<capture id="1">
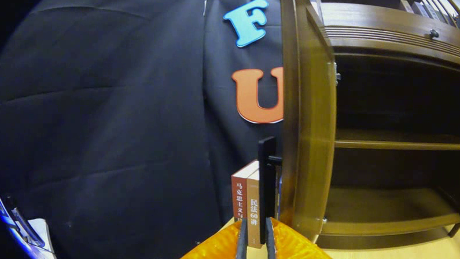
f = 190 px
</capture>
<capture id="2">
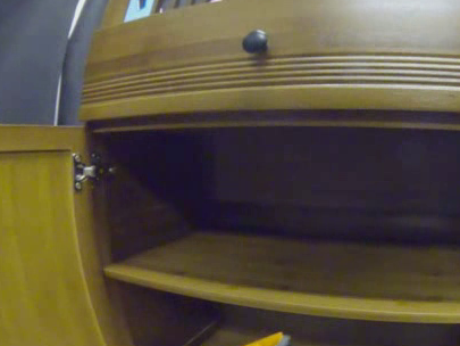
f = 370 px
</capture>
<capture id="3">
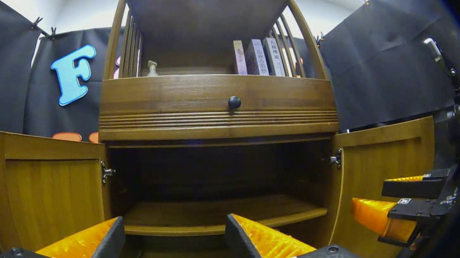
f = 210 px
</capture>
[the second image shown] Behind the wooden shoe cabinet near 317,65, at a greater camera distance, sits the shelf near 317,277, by 10.3 centimetres.
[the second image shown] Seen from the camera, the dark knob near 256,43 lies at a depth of 33.4 centimetres.
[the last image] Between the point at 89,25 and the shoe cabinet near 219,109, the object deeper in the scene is the point at 89,25.
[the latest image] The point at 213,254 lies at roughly 60.7 centimetres from the camera.
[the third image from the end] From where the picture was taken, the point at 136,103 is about 65.5 centimetres away.
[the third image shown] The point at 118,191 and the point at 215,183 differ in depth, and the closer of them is the point at 118,191.
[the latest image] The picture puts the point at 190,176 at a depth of 67.4 centimetres.
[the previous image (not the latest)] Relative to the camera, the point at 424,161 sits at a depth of 53.7 centimetres.
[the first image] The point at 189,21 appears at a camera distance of 74.6 centimetres.
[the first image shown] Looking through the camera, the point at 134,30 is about 59.2 centimetres away.
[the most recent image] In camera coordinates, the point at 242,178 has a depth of 73.4 centimetres.
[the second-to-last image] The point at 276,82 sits 33.3 centimetres from the camera.
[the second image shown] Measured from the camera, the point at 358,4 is 30.4 centimetres away.
